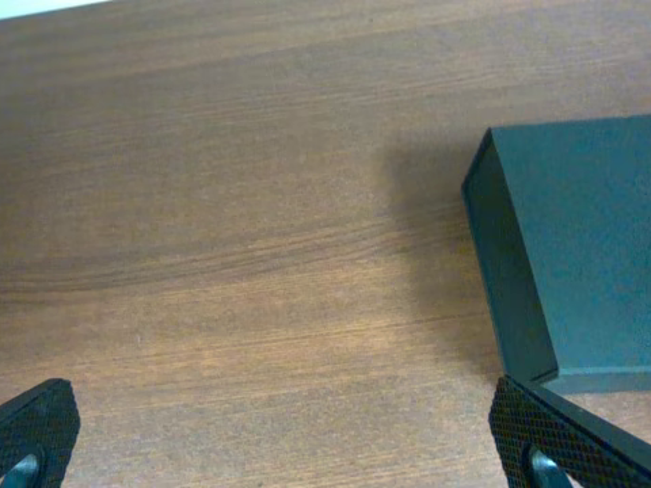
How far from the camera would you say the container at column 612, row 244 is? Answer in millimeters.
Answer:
292 mm
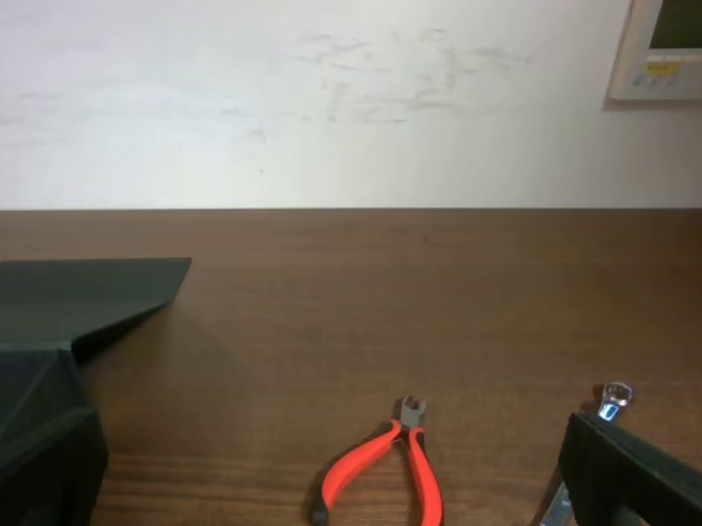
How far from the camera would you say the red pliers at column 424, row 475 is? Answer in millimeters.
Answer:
272 mm
